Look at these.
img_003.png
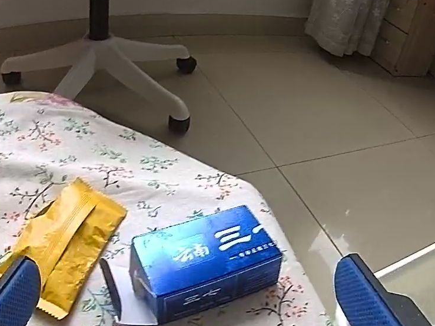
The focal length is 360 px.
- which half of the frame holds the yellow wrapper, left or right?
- Left.
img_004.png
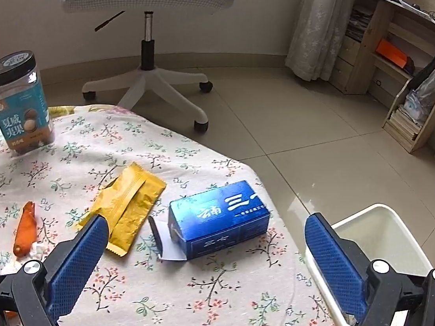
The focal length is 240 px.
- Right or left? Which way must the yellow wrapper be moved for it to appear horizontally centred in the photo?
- Right.
